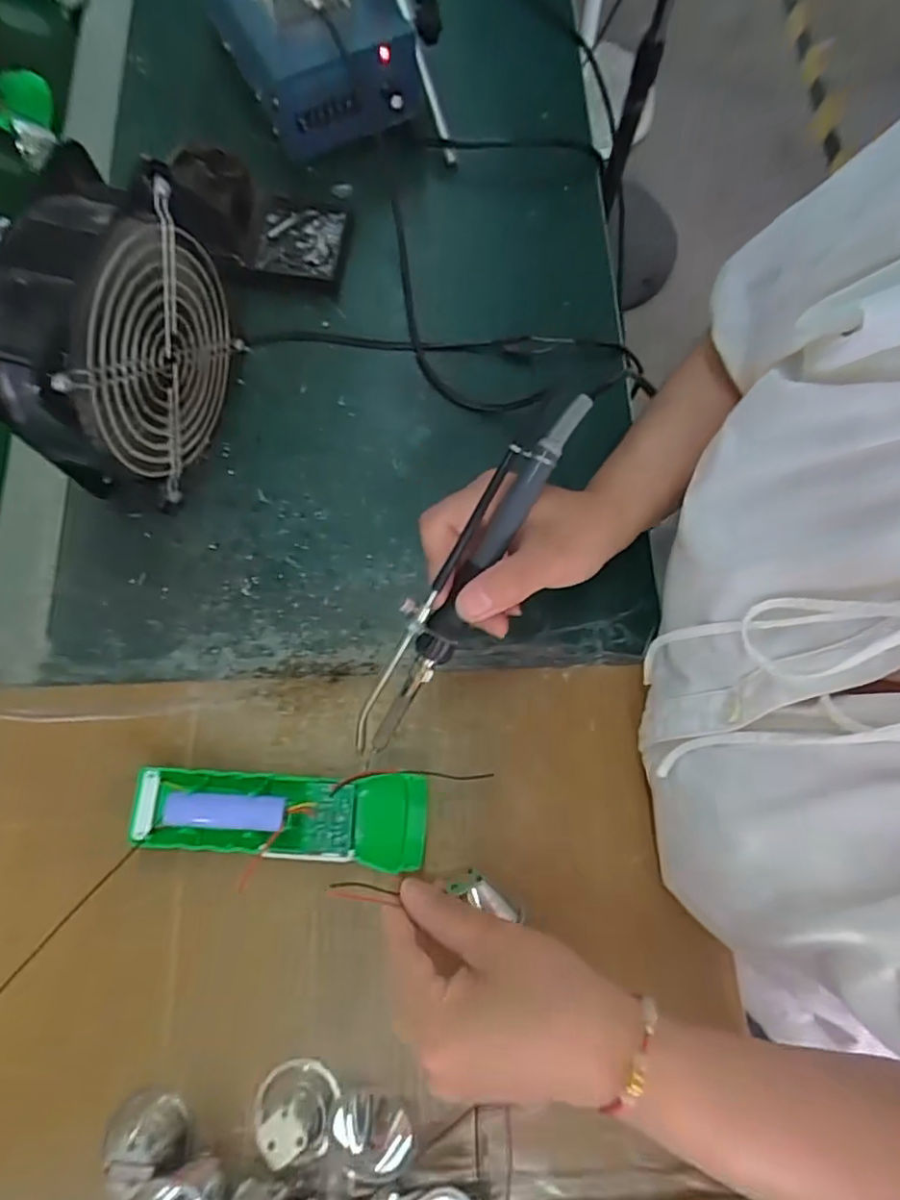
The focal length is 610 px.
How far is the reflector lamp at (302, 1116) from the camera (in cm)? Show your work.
Edge pixels: (297, 1058), (297, 1166)
Physical size parallel to the image plane ≈ 5.3 cm
Apparent size = 1166 - 1058 = 108 px
Depth = focal length · physical size / apparent size = 610 · 5.3 / 108 = 29.9 cm
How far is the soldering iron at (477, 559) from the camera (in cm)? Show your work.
Edge pixels: (578, 393), (368, 762)
Physical size parallel to the image plane ≈ 20.3 cm
Apparent size = √((578 - 368)² + (762 - 393)²) = 425 px
Depth = focal length · physical size / apparent size = 610 · 20.3 / 425 = 29.1 cm
